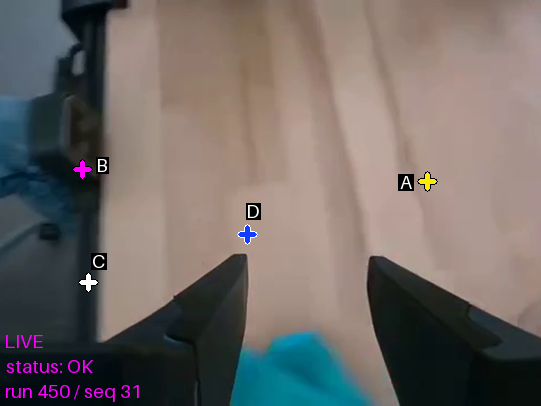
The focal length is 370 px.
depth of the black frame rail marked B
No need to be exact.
25 cm
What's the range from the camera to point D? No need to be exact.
26 cm
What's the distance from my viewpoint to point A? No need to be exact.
27 cm
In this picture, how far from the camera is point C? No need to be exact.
25 cm
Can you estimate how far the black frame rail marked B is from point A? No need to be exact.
24 cm
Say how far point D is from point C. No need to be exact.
11 cm
